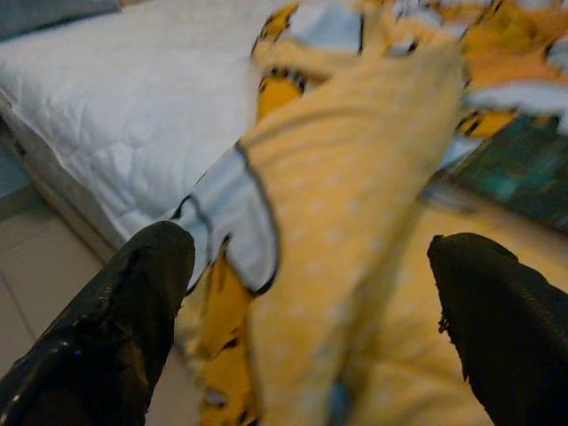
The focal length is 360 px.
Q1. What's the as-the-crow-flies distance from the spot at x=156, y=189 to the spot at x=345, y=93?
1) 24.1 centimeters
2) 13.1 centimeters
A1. 1

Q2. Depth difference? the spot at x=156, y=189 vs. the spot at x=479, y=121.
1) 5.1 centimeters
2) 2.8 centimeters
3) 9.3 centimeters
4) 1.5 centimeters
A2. 3

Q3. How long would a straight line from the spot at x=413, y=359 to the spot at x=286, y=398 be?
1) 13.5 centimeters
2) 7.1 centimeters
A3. 2

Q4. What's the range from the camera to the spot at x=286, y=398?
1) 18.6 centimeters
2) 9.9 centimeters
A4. 1

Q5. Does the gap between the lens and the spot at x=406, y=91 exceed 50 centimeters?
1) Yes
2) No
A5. 2

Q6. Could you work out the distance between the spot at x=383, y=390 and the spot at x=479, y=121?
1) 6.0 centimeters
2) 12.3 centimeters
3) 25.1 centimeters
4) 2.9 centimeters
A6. 3

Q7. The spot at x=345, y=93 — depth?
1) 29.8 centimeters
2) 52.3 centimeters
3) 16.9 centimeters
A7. 1

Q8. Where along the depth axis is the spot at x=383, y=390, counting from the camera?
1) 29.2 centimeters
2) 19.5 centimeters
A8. 2

